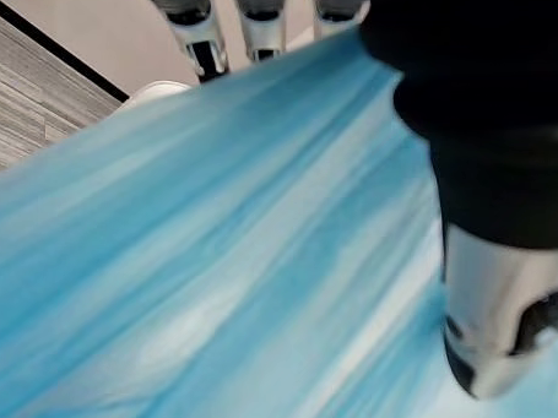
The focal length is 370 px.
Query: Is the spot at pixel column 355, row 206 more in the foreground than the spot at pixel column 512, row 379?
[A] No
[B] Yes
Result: [A] No
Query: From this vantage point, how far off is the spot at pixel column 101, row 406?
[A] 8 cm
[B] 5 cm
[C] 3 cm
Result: [A] 8 cm
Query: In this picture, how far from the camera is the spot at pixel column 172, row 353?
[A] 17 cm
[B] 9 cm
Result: [B] 9 cm
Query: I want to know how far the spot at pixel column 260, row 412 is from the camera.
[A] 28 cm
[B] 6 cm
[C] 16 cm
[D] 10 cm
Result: [D] 10 cm
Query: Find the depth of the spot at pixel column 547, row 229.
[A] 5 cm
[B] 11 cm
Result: [A] 5 cm
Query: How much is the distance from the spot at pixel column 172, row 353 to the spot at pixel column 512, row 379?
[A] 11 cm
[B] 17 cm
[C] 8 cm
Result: [C] 8 cm
